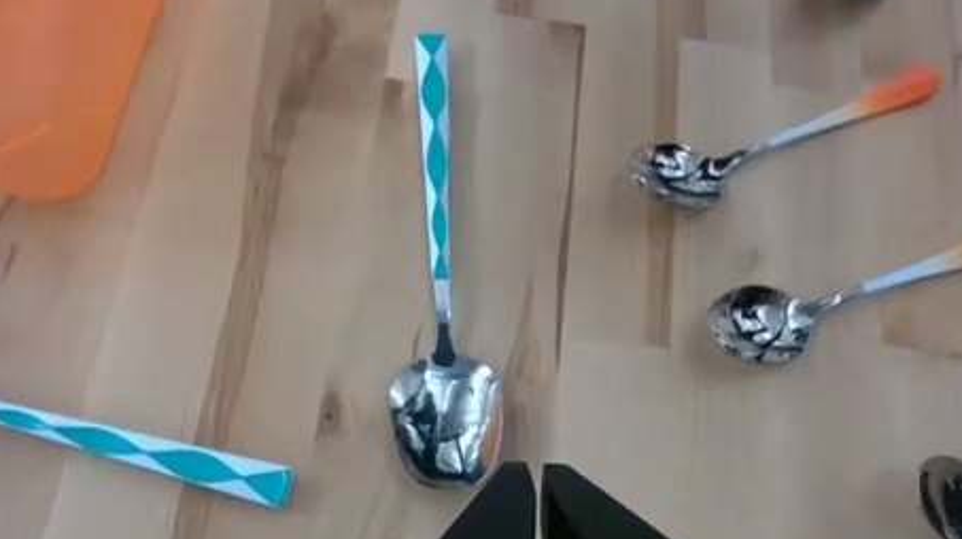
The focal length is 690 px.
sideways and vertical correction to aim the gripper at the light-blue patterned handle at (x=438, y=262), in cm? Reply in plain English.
Move the gripper 2.5 cm left and 0.4 cm up.

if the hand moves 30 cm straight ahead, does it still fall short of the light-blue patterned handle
no

